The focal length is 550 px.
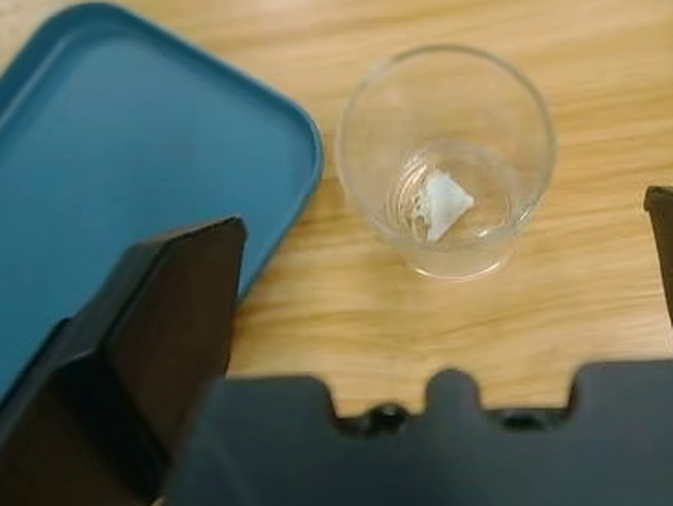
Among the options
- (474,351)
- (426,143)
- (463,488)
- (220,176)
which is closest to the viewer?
(463,488)

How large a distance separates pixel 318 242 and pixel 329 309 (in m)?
0.032

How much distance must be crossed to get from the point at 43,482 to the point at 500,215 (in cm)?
21.1

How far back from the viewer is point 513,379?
23.1 centimetres

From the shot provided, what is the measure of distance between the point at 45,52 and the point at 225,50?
0.312 ft

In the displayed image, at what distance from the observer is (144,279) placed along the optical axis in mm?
93

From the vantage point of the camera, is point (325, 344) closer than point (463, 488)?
No

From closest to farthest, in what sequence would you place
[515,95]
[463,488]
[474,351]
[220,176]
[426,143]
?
[463,488], [515,95], [474,351], [426,143], [220,176]

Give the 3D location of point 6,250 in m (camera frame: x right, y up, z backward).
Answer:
(-0.158, 0.001, -0.300)

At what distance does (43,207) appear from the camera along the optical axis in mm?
301

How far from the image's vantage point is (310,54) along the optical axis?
28.7 centimetres

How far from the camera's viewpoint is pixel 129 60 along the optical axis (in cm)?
30.9

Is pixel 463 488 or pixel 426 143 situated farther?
pixel 426 143

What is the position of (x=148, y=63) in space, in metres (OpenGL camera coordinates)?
(-0.095, 0.097, -0.306)

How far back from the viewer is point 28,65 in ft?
1.036

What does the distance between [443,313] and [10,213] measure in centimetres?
22.0

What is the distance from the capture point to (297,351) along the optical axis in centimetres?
25.7

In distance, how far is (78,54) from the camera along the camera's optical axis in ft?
1.037

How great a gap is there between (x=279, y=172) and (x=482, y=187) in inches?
3.88

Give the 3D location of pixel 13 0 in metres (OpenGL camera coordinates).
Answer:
(-0.173, 0.137, -0.334)

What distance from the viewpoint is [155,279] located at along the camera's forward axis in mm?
94

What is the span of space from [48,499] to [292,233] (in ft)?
0.654

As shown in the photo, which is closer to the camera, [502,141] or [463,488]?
[463,488]
